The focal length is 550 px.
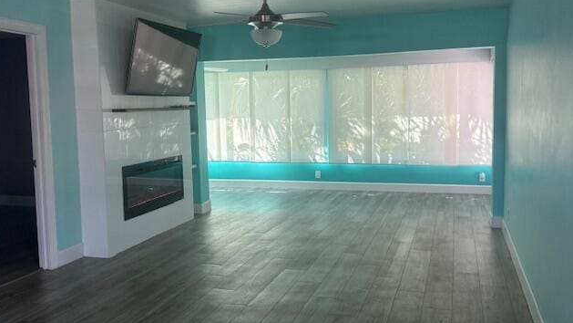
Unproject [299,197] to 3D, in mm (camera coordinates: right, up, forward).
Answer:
(198, -560, 8533)

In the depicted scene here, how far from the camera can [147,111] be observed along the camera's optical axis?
234 inches

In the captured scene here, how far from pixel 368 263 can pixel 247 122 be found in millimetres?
5278

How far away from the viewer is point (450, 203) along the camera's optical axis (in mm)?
7772

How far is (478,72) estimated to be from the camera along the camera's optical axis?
8.30m

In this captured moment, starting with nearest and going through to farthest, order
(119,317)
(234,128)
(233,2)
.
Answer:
(119,317) → (233,2) → (234,128)

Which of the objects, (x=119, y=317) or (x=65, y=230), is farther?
(x=65, y=230)

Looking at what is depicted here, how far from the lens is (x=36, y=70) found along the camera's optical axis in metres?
4.74

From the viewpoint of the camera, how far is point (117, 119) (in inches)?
214

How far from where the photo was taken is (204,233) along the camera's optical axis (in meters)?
6.24

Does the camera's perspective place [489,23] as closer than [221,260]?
No

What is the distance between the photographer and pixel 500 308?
3818mm

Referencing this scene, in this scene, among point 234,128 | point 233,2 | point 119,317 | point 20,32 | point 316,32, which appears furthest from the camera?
point 234,128

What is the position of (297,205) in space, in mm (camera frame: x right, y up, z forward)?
(156, -632, 7853)

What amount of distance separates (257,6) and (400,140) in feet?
12.8

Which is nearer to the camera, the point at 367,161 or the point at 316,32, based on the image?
the point at 316,32

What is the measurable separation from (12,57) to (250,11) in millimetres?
4153

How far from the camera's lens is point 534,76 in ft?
12.5

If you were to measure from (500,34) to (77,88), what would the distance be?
4.60 m

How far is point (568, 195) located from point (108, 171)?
13.5 feet

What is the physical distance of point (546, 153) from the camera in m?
3.22

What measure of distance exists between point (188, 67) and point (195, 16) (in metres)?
0.63

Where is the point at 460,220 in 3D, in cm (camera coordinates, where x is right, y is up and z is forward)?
(211, -71, 665)
